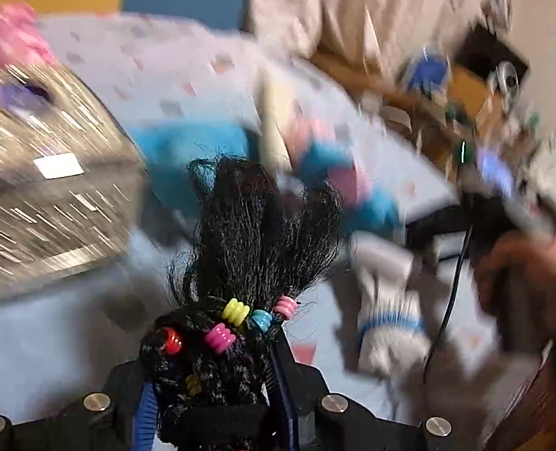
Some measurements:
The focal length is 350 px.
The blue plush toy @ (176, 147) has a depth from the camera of 247 millimetres.
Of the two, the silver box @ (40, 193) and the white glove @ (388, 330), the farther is the white glove.
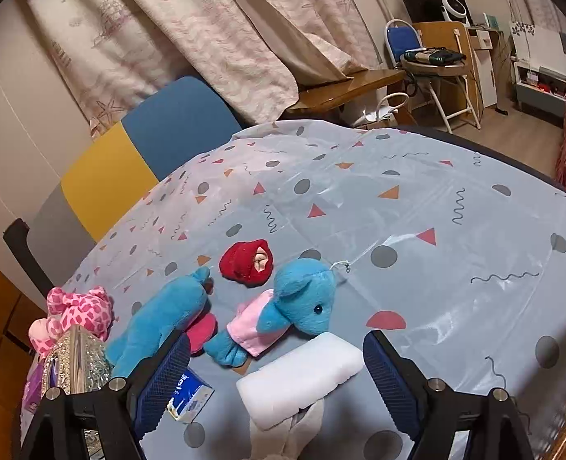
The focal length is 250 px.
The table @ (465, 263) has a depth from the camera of 205 millimetres.
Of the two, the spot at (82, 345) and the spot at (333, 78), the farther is the spot at (333, 78).
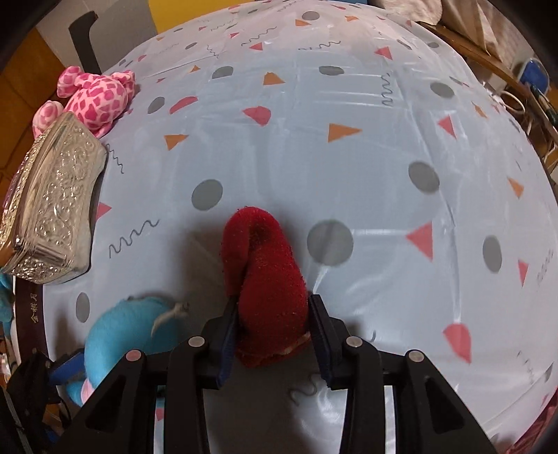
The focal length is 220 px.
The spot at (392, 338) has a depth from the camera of 107 millimetres.
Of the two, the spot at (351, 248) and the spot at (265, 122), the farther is the spot at (265, 122).
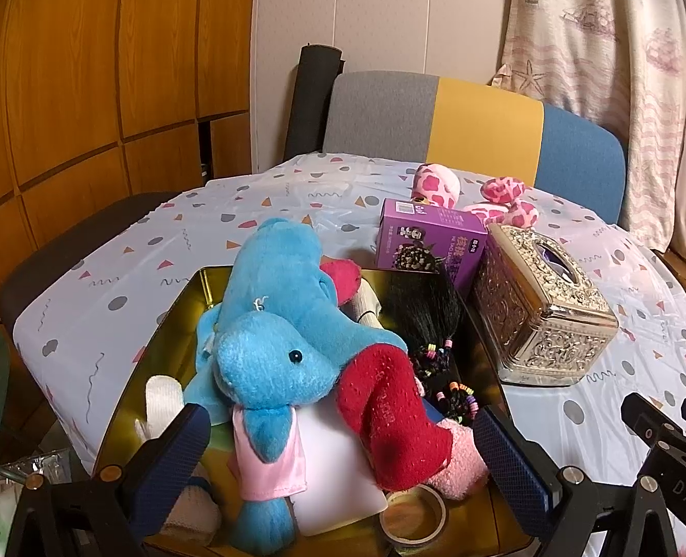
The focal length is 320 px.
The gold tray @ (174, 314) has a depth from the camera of 266 millimetres.
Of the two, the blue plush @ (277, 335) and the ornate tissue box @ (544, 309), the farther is the ornate tissue box.
